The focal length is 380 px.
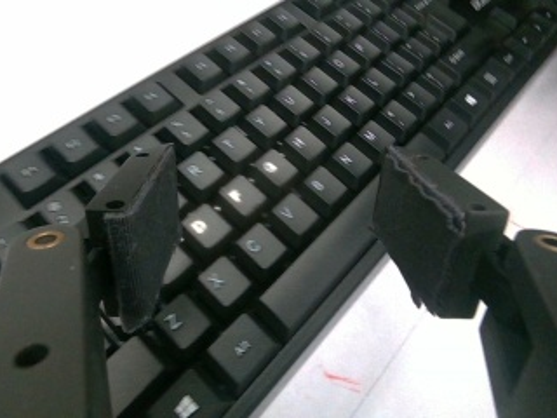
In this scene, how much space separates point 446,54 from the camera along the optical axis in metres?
0.208

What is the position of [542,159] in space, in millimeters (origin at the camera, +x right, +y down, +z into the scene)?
(141, -27, 211)

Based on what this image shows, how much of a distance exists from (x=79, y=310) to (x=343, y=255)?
102 millimetres

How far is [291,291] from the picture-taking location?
0.435 feet

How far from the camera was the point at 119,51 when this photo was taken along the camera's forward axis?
19.6 centimetres

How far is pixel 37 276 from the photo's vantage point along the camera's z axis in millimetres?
63

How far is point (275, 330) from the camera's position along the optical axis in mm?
128

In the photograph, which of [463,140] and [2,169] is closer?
[2,169]

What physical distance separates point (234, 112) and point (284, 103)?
0.078 feet

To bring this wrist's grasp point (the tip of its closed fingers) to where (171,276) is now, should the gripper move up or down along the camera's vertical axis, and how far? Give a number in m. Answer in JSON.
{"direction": "down", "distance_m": 0.027}

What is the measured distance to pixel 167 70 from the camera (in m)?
0.170

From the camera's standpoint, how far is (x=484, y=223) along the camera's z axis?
0.078 meters

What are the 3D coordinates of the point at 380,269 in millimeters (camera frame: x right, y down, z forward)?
(43, 25, 163)

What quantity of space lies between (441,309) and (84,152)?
0.425ft

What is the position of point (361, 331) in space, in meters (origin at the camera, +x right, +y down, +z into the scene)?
(0.032, 0.048, 0.149)

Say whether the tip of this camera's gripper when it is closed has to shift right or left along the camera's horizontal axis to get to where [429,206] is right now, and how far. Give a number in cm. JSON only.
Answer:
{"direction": "right", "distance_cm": 3.7}

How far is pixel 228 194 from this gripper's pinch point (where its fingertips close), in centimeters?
3.9

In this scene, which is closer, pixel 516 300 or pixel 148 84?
pixel 516 300

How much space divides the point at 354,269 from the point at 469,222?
0.071 metres

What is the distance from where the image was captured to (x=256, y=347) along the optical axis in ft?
0.399

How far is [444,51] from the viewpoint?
0.215m

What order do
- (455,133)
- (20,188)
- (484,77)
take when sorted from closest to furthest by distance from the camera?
(20,188), (455,133), (484,77)

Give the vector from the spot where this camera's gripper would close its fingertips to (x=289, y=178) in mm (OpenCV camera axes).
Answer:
(7, -7, 44)

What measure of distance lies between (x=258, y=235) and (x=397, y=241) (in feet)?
0.177

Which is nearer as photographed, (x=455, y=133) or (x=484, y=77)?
(x=455, y=133)

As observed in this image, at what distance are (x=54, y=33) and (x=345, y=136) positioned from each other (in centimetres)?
16.4

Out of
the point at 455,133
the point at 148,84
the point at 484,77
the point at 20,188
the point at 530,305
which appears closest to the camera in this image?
the point at 530,305
